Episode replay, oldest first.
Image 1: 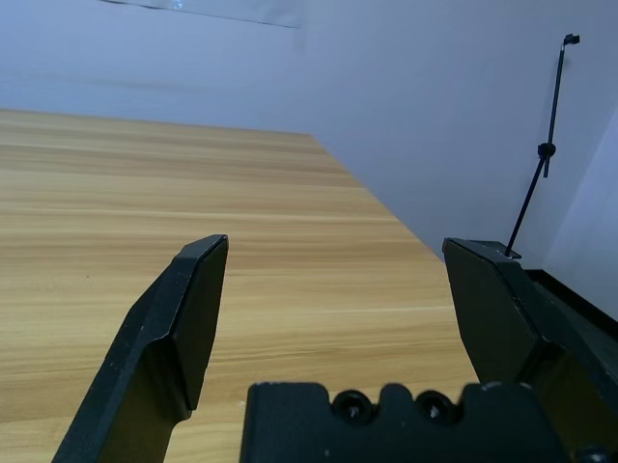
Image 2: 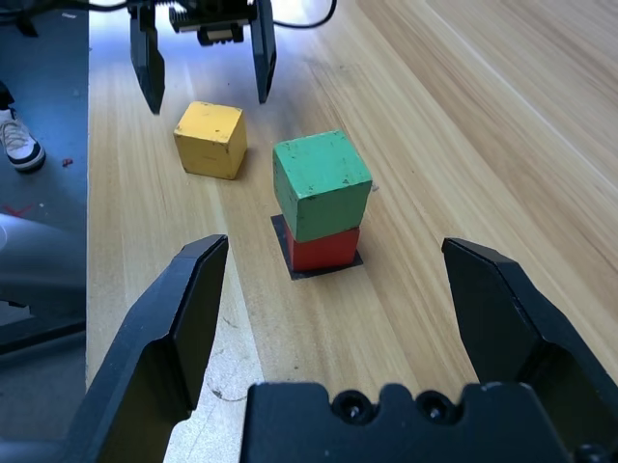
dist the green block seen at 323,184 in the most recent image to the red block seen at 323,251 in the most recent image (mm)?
53

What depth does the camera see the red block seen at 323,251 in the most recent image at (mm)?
228

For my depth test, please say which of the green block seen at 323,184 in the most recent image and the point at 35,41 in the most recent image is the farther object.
point at 35,41 in the most recent image

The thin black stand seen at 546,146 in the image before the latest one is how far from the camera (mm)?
1480

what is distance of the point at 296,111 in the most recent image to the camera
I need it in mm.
335

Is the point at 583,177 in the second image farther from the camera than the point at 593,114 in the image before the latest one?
no

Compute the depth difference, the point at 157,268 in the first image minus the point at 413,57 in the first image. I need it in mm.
-849

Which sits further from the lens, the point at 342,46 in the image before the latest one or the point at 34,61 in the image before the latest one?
point at 342,46 in the image before the latest one

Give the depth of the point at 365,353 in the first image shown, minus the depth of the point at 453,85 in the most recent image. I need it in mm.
-90

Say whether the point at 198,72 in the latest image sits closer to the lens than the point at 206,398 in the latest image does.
no

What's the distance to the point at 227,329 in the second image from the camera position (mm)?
217

